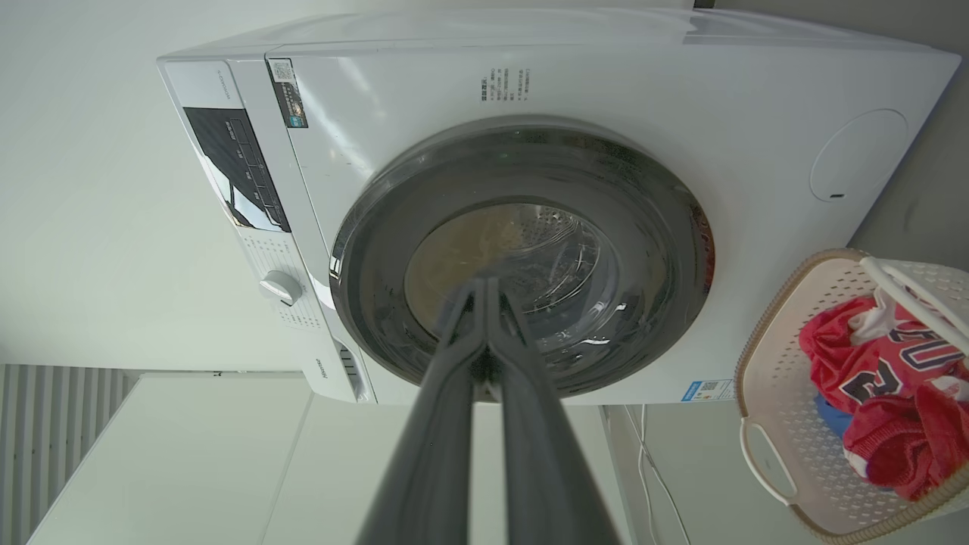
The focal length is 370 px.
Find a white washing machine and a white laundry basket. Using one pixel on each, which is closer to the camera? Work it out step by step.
White washing machine: pixel (614, 156), depth: about 35.6 cm
White laundry basket: pixel (849, 512), depth: about 40.3 cm
Comparison: 35.6 < 40.3
Answer: white washing machine
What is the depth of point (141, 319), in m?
1.414
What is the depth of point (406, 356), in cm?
57.7
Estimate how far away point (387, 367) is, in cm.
58.5
